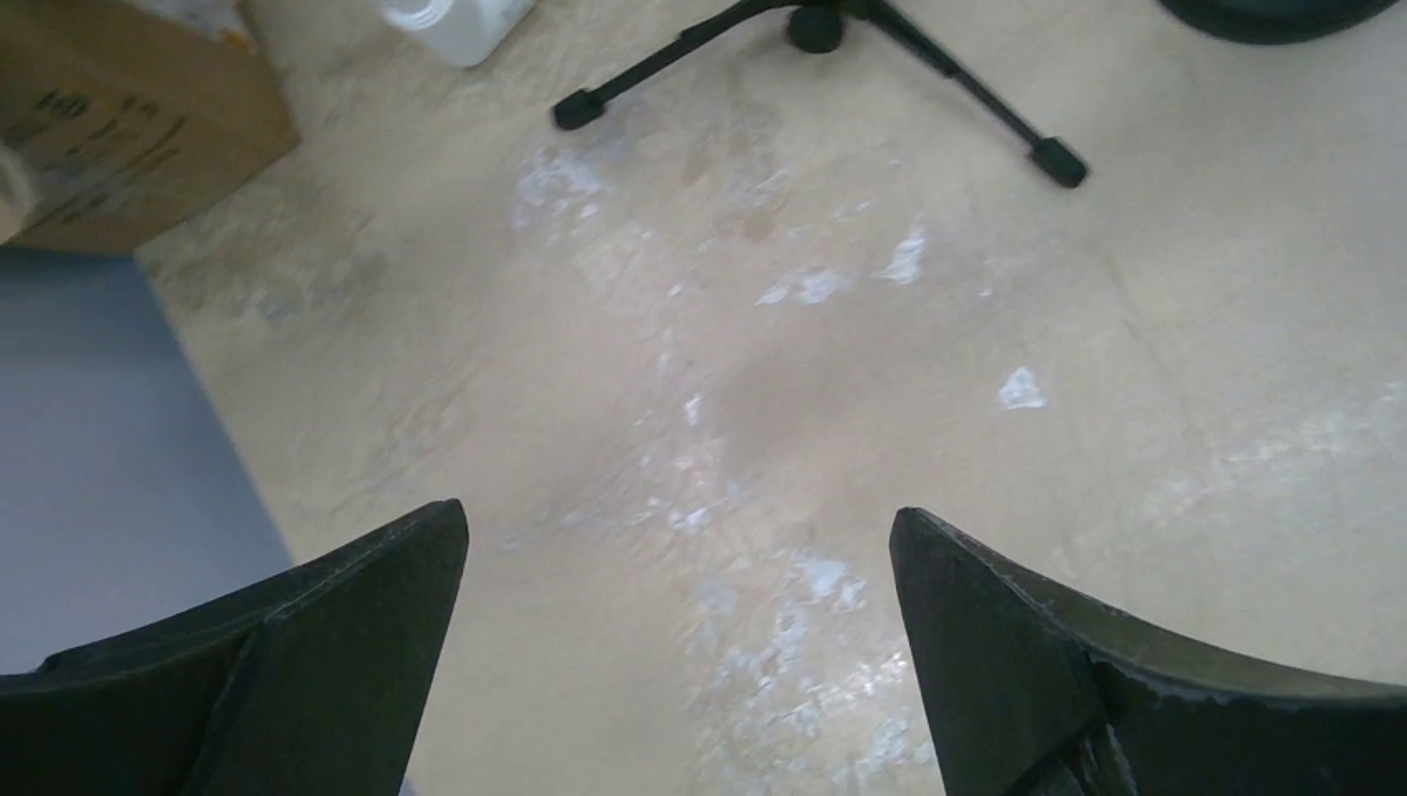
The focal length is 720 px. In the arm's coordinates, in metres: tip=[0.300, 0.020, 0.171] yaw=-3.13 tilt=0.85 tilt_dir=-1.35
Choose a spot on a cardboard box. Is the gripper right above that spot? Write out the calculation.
Cardboard box: pixel (143, 111)
Spot straight below the gripper: (776, 454)
Offset right in the picture ≈ -0.238 m
Offset up in the picture ≈ 0.133 m
Picture right, in the arm's axes = (cos(yaw), sin(yaw)) = (cos(-3.13), sin(-3.13)) = (-1.000, -0.012)
Picture up, in the arm's axes = (-sin(yaw), cos(yaw)) = (0.012, -1.000)
Move = offset right × picture right + offset up × picture up = -0.238 × (-1.000, -0.012) + 0.133 × (0.012, -1.000) = (0.240, -0.130) m
New position = tip + move = (0.300, 0.020) + (0.240, -0.130) = (0.540, -0.110) m
Length of the move = √(0.240² + (-0.130)²) = 0.273 m
Lined up (within 0.02 m)? 0.273 ≥ 0.02, so no
